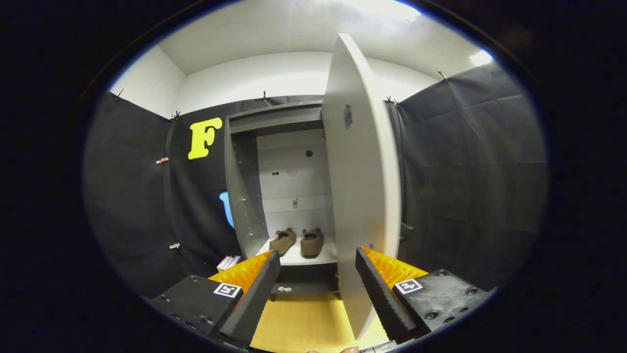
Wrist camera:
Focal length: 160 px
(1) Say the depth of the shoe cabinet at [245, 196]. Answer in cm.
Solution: 58.5 cm
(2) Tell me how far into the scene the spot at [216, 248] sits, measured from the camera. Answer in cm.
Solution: 81.5 cm
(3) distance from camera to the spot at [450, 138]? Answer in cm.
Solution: 71.3 cm
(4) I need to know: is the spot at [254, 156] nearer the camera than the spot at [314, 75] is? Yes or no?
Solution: Yes
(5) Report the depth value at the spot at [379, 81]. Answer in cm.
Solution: 124.3 cm
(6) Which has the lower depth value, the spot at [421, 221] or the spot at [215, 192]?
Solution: The spot at [215, 192]
